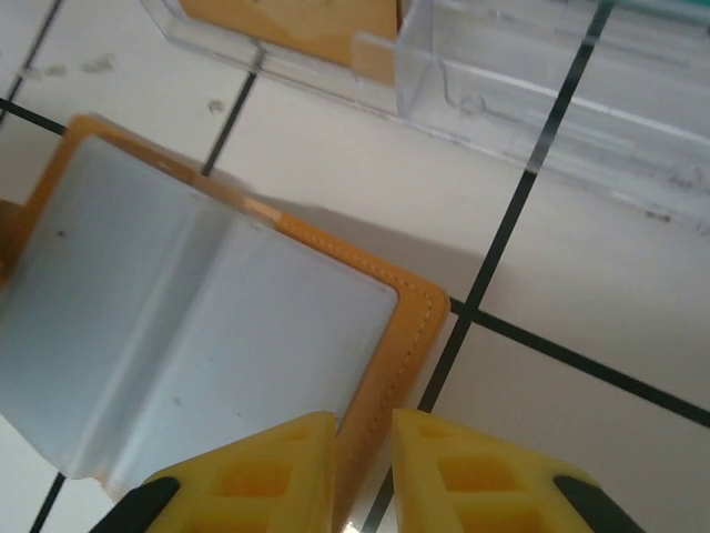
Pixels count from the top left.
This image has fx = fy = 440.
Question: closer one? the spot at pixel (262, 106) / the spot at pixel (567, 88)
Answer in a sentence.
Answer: Looking at the spot at pixel (262, 106) and the spot at pixel (567, 88), what sits nearer the lens is the spot at pixel (567, 88).

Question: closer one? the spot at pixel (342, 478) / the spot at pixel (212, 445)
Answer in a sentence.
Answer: Looking at the spot at pixel (342, 478) and the spot at pixel (212, 445), what sits nearer the lens is the spot at pixel (342, 478).

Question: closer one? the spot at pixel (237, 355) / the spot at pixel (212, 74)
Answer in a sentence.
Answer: Looking at the spot at pixel (237, 355) and the spot at pixel (212, 74), what sits nearer the lens is the spot at pixel (237, 355).

